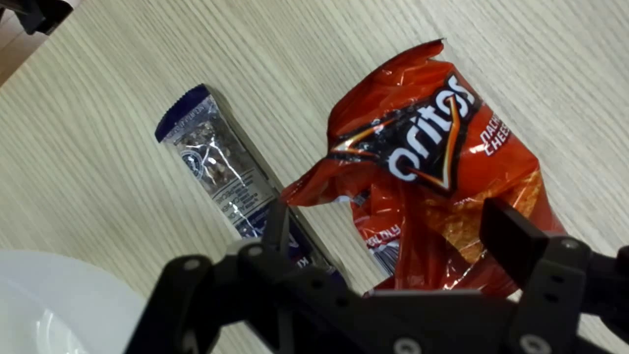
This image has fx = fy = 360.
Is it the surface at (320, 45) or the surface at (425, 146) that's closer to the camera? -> surface at (425, 146)
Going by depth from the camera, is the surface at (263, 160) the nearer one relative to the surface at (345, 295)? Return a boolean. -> False
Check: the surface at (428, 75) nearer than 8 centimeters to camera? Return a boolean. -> False
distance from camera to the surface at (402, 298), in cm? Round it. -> 9
